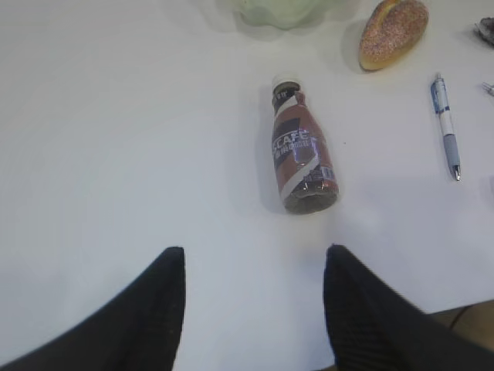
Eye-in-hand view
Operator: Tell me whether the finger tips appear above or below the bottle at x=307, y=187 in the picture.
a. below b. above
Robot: a
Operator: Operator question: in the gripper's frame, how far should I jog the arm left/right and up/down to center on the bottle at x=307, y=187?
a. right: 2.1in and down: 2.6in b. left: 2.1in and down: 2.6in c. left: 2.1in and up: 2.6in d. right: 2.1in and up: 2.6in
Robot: a
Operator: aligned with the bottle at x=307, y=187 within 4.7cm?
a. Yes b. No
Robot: b
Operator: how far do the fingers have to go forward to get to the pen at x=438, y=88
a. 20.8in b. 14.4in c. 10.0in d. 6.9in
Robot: b
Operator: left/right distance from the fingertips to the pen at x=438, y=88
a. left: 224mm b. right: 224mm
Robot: b
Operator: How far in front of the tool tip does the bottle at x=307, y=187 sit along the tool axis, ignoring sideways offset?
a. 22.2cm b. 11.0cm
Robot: a
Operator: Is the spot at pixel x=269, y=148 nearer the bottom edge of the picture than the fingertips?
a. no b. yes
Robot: a
